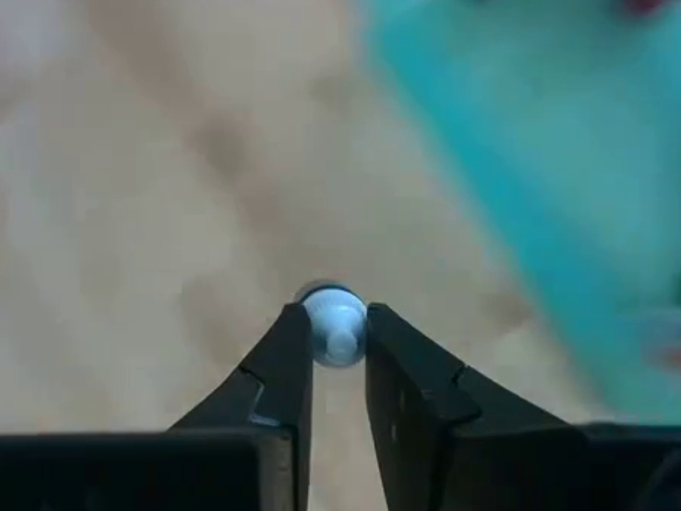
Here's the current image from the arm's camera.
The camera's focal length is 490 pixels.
Prompt: Which is nearer to the camera, would you say: the spot at pixel (508, 110) or the spot at pixel (373, 362)? Reply in plain English.
Response: Closer: the spot at pixel (373, 362)

Prompt: Between the spot at pixel (680, 388) and the spot at pixel (248, 359), what's closest to the camera? Reply in plain English.
Response: The spot at pixel (248, 359) sits closer.

Prompt: Depth of the spot at pixel (408, 126) from the viewer, in cm? A rough figure will do. Reply in plain English.
Response: The camera is 25 centimeters from the spot at pixel (408, 126).

